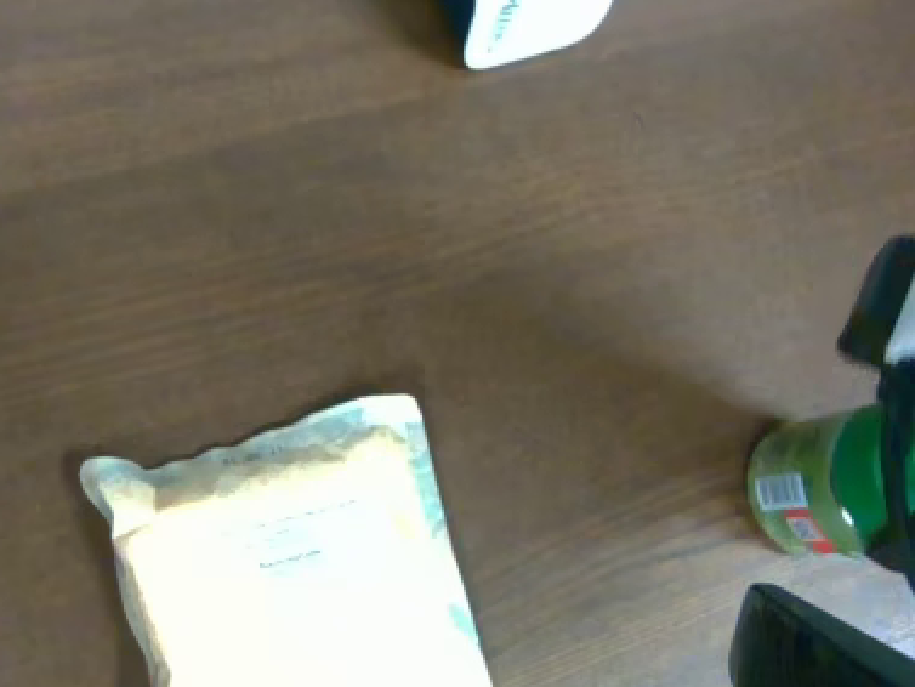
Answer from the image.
Should the hand be moved left or right to match up with the white printed label at (780, 489)?
=> right
How far is the white printed label at (780, 489) in front of your fingers, counting only the gripper's forward direction (m)? Digits only.
=> 0.227
For this image, determine the depth of the packet at (290, 574). Measure in m. Digits only.
=> 0.325
Looking at the image, does the packet at (290, 574) sit to the right of the end effector? Reply YES or NO.
=> NO
